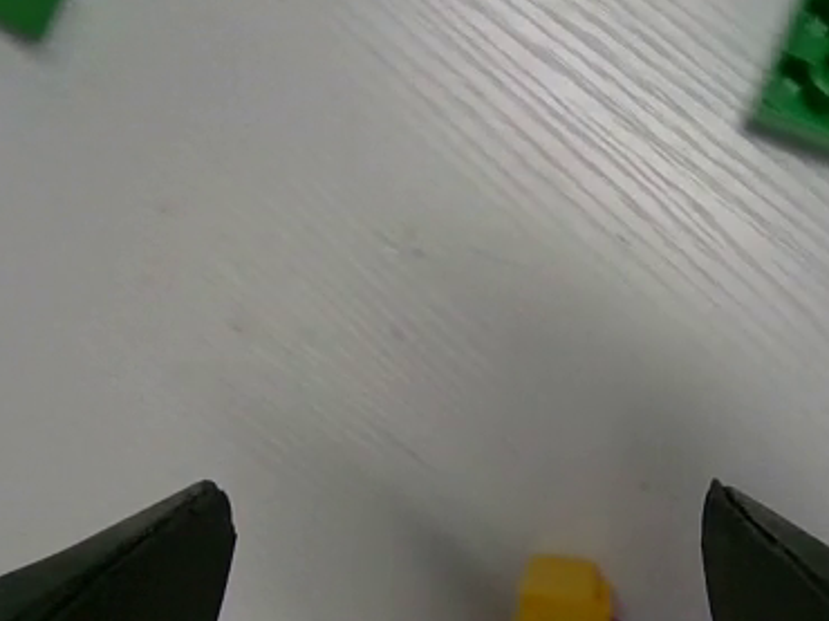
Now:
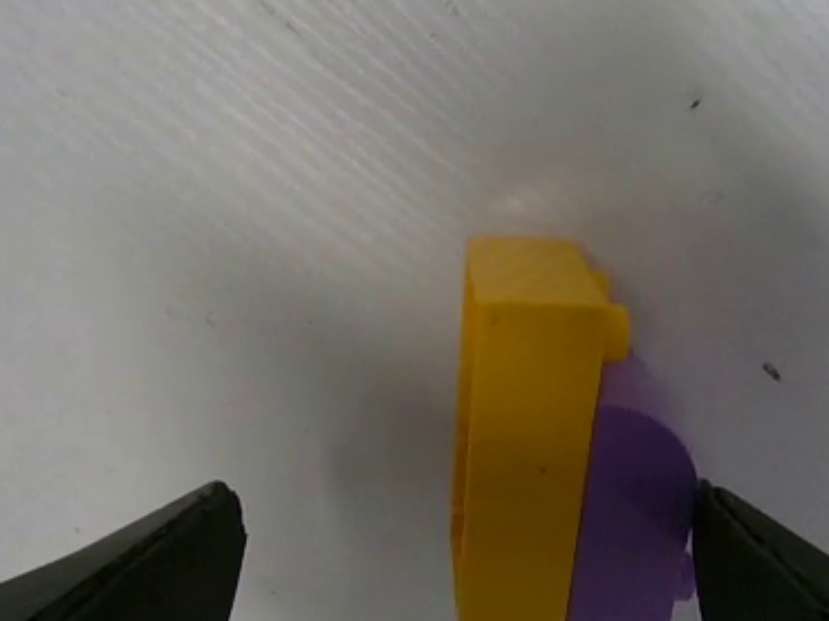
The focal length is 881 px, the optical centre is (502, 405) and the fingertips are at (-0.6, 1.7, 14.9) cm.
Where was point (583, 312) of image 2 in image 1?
[577, 603]
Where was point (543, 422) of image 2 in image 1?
out of view
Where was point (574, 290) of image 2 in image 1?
[576, 589]
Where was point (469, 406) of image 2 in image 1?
out of view
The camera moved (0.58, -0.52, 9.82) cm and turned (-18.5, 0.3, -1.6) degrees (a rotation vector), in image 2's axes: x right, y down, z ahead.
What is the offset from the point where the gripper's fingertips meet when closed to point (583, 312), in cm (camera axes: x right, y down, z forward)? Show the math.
In image 1: (577, 603)
Lens distortion: too large to triangulate
Depth by eye ≈ 13.0 cm
Right of the camera = (x - centre x) · depth / focal length = (583 - 502) · 13.0 / 881 = 1.2 cm
Down from the camera = (y - centre y) · depth / focal length = (312 - 405) · 13.0 / 881 = -1.4 cm
Offset = (right, down, depth) - fingertips = (1.2, -1.4, 13.0) - (-0.6, 1.7, 14.9) = (1.8, -3.1, -1.9) cm
Would closing now pinch that exact spot? no
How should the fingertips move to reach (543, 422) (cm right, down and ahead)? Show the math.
In image 1: out of view, so can't triangulate
Depth by eye ≈ 13.8 cm
Right of the camera = (x - centre x) · depth / focal length = (543 - 502) · 13.8 / 881 = 0.6 cm
Down from the camera = (y - centre y) · depth / focal length = (422 - 405) · 13.8 / 881 = 0.3 cm
Offset = (right, down, depth) - fingertips = (0.6, 0.3, 13.8) - (-0.6, 1.7, 14.9) = (1.2, -1.4, -1.1) cm
Would closing now pinch that exact spot? maybe
